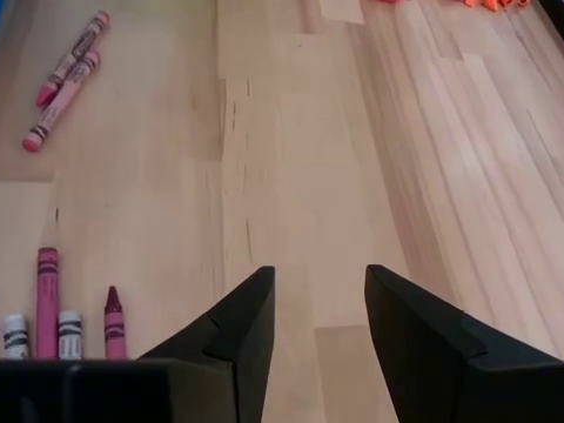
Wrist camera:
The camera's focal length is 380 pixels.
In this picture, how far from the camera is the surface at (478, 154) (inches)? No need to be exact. 12
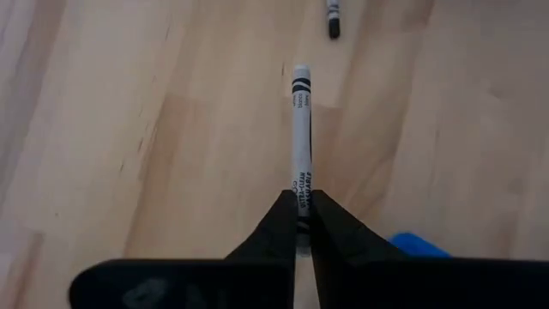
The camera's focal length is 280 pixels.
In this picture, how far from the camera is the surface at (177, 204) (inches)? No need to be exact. 9
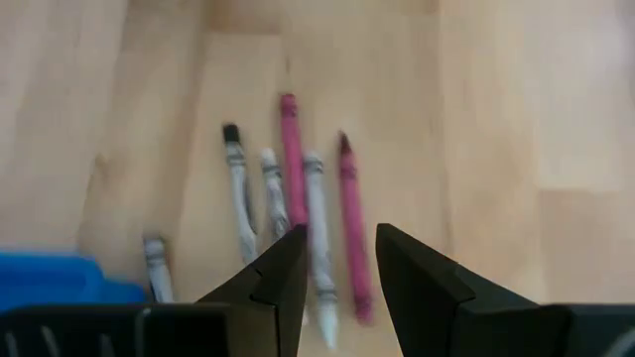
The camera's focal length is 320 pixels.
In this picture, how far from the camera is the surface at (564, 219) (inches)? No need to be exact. 6
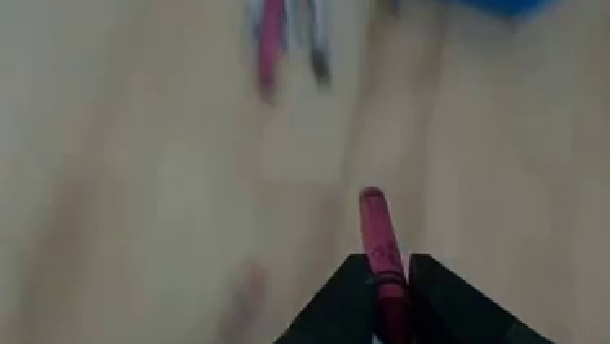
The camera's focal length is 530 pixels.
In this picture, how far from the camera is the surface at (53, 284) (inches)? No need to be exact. 10
